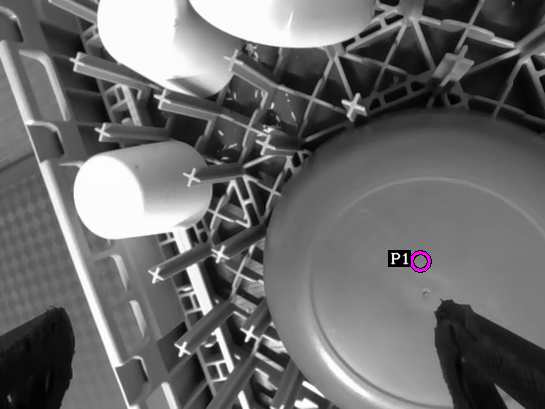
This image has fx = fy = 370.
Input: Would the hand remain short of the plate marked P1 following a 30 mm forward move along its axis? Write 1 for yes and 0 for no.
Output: 1
